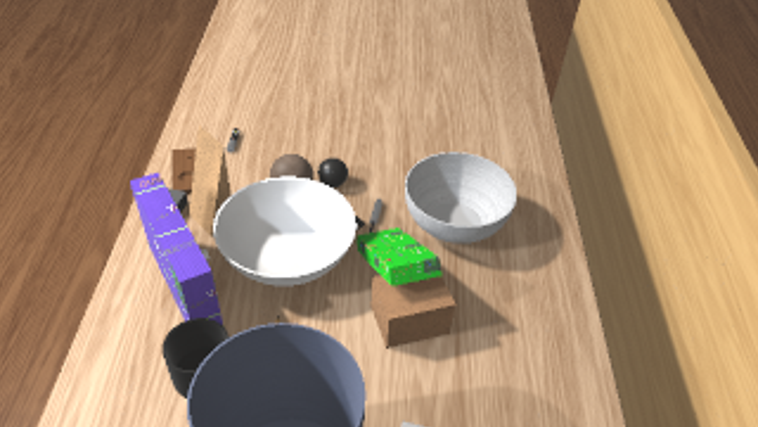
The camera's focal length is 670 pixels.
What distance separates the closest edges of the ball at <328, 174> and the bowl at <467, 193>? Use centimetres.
about 8.8 centimetres
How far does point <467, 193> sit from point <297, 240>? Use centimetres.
about 23.2 centimetres
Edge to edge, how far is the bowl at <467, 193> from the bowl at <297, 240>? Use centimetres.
about 6.8 centimetres
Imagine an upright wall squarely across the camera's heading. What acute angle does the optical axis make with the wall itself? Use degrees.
about 46°
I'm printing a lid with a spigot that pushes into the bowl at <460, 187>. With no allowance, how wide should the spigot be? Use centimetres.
about 13.1 centimetres
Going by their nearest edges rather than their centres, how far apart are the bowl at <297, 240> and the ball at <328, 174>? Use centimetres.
about 4.8 centimetres
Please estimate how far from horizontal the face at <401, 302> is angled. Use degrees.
about 1°
